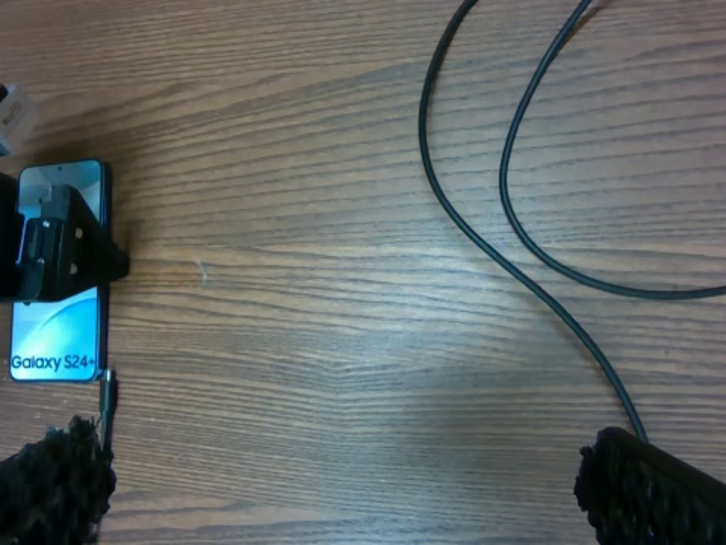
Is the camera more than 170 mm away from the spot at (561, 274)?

yes

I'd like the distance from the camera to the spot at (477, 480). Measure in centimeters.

approximately 28.3 cm

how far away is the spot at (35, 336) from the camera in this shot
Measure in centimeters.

approximately 33.7 cm

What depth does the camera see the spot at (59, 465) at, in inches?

approximately 3.1 in

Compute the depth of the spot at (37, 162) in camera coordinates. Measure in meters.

approximately 0.366 m

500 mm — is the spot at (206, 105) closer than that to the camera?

yes

